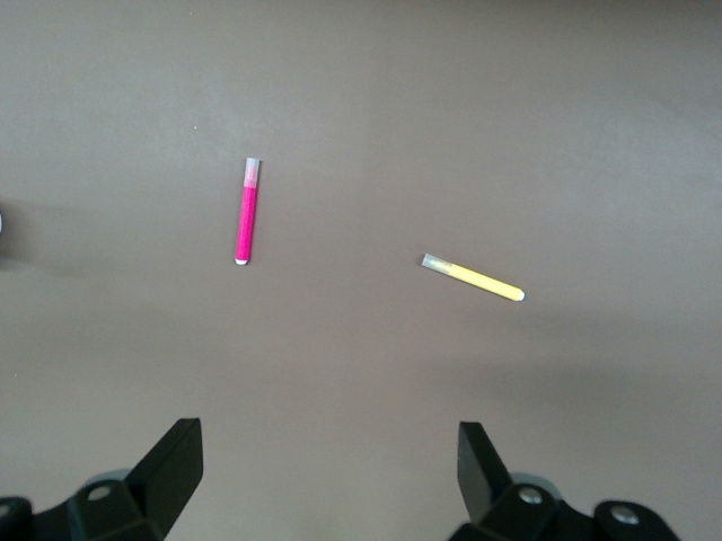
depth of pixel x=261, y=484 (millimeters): 610
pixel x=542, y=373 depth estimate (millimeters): 563
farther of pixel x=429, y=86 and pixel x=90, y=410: pixel x=90, y=410
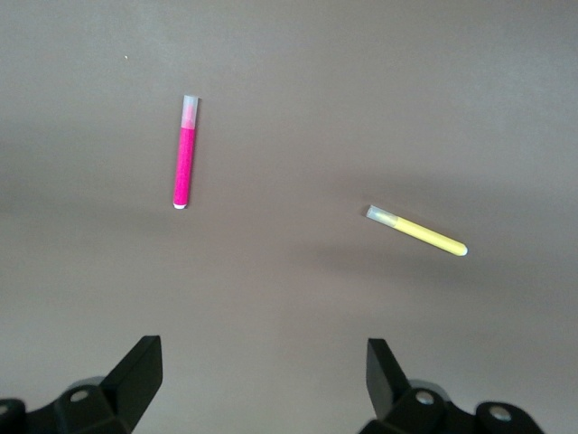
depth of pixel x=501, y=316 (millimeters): 462
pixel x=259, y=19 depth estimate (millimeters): 369
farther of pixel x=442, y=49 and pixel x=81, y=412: pixel x=442, y=49
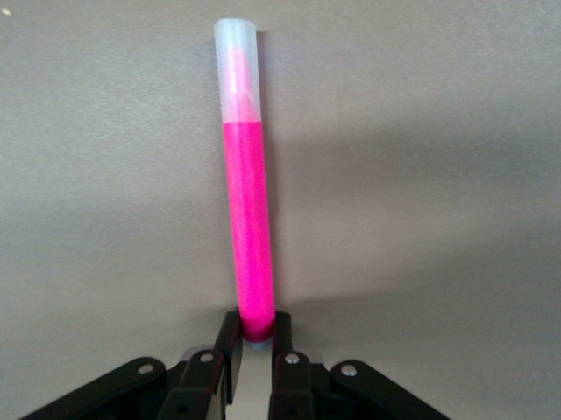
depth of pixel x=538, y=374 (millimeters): 152
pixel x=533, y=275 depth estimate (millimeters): 142
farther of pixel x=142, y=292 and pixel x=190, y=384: pixel x=142, y=292
